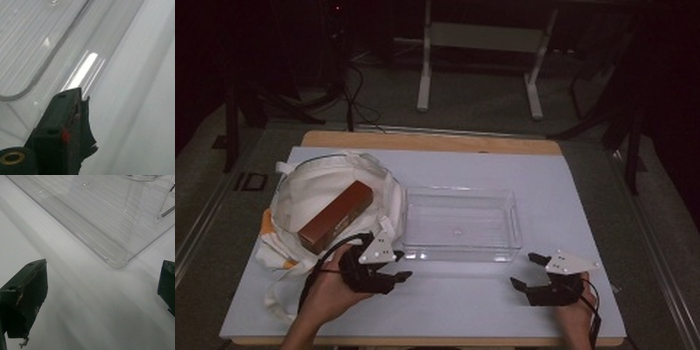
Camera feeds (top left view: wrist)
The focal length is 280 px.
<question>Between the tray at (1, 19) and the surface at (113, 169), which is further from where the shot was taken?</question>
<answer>The tray at (1, 19) is further away.</answer>
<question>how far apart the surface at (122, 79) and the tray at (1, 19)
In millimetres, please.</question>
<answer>The distance is about 127 mm.</answer>
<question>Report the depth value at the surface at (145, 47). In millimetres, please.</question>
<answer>Looks like 229 mm.</answer>
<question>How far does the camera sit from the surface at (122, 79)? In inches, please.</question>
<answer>It's about 8.5 in away.</answer>
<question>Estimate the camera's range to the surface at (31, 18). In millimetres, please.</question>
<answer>I'd say 259 mm.</answer>
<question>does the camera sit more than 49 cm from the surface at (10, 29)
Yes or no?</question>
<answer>No.</answer>
